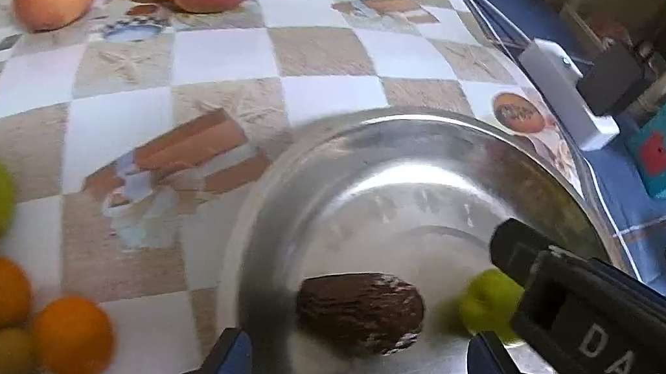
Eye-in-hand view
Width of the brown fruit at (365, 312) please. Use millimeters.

Roughly 34 millimeters.

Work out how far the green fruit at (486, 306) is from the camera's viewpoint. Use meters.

Roughly 0.181 meters.

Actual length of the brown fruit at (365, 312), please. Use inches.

Roughly 2.1 inches.

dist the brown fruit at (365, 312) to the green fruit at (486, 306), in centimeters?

Roughly 6.3 centimeters.

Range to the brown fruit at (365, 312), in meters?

Roughly 0.160 meters.

